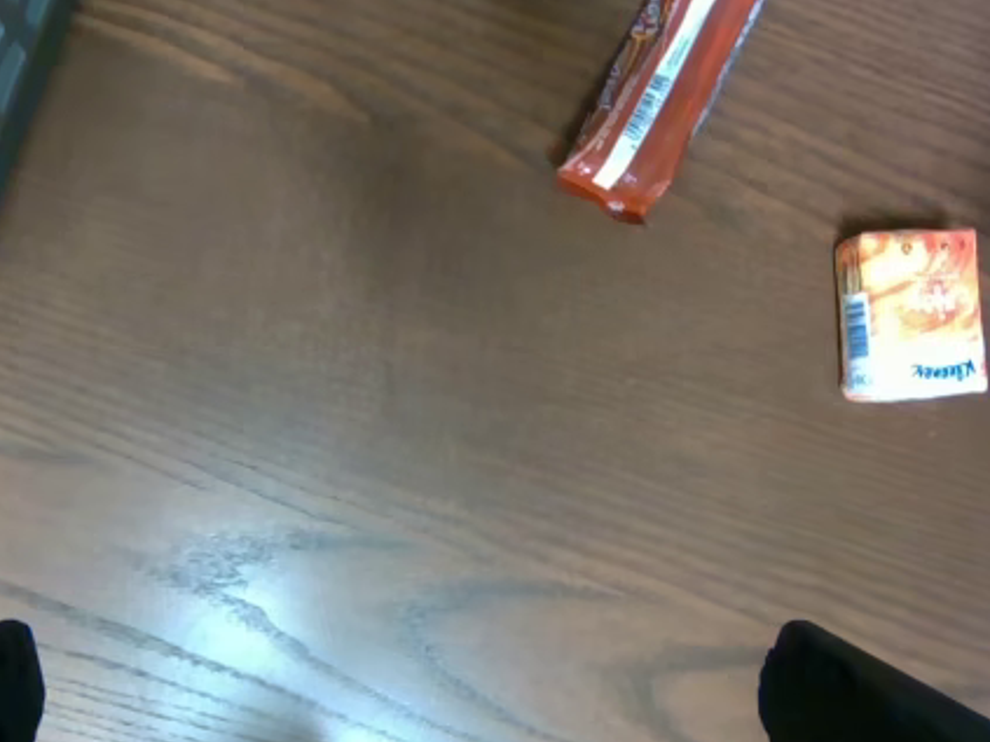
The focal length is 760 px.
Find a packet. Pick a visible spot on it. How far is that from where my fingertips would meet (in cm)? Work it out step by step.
Where the fingertips would meet: at (389, 664), depth ~ 9.5 cm
Packet: at (698, 17), depth ~ 32.3 cm
Forward = object depth - fingertip depth = 32.3 - 9.5 = 22.8 cm
Right of the fingertips ~ 13.0 cm
Down from the fingertips ~ -19.6 cm
Distance = sqrt(forward**2 + right**2 + down**2) = sqrt(22.8**2 + 13.0**2 + (-19.6)**2) = 32.8 cm
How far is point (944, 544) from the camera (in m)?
0.37
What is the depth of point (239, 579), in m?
0.35
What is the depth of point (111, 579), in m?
0.35
